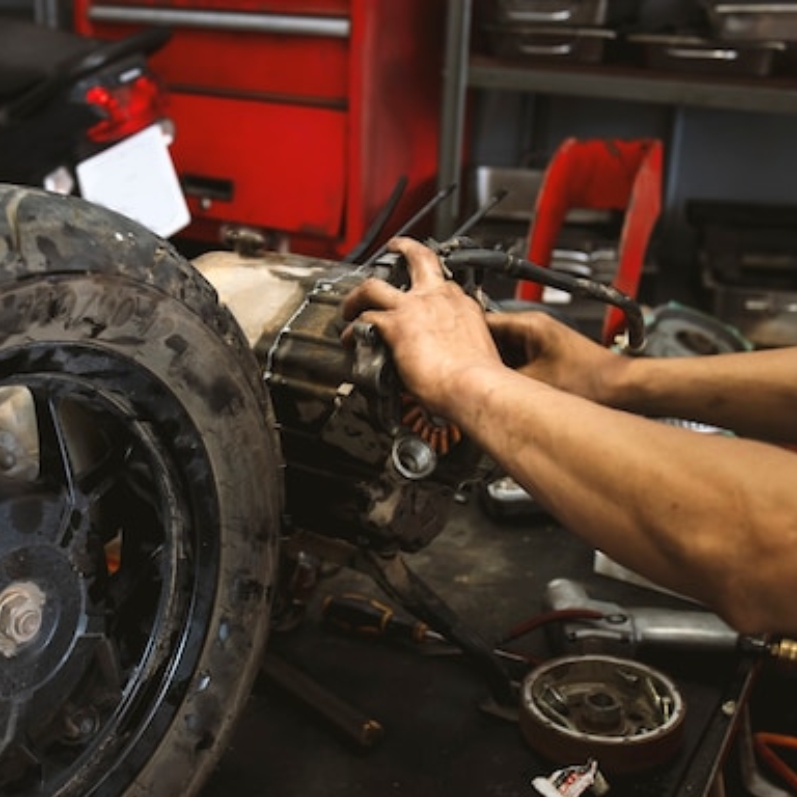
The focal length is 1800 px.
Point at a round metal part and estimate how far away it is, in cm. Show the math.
Location: (602, 712)
Endpoints: (521, 700), (681, 725)
Size in pixels = √((681 - 521)² + (725 - 700)²) = 162 px
Physical size ≈ 12.3 cm
Distance = focal length · physical size / size in pixels = 1800 · 12.3 / 162 = 136.7 cm
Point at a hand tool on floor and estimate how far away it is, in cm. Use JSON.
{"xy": [677, 631], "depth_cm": 147.4}
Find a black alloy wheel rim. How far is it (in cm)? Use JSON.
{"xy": [69, 642], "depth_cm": 120.1}
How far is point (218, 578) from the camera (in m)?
1.233
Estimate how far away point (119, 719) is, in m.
1.230
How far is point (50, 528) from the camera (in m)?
1.184
